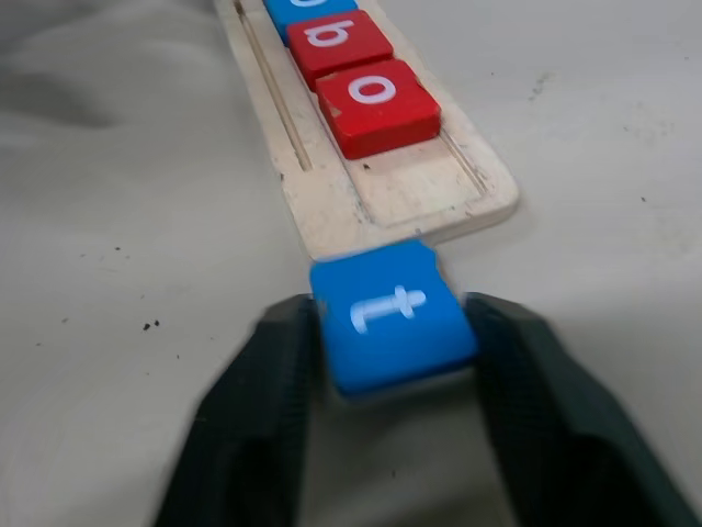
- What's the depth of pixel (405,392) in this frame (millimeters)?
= 96
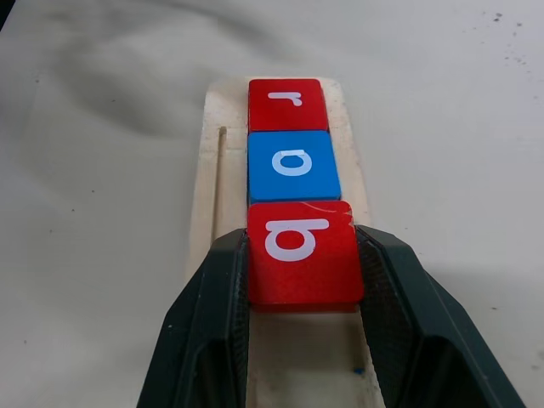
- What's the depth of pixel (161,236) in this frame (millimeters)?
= 118
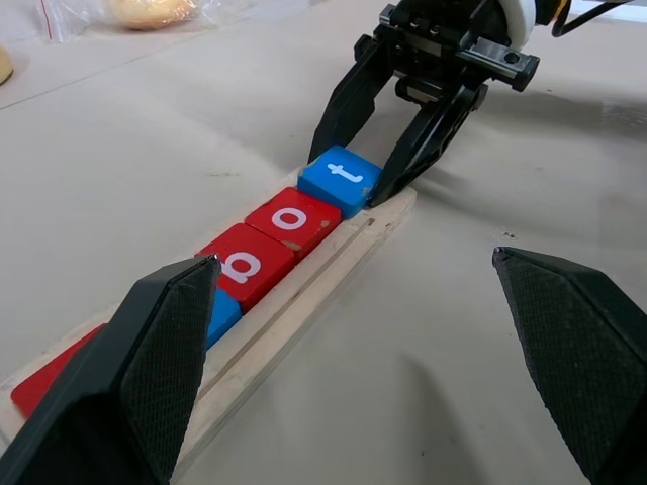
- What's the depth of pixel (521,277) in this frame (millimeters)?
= 91
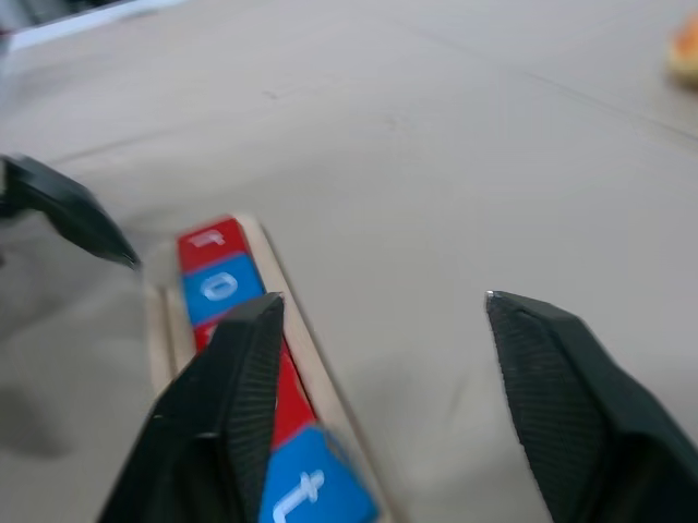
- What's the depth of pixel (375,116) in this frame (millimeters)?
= 283
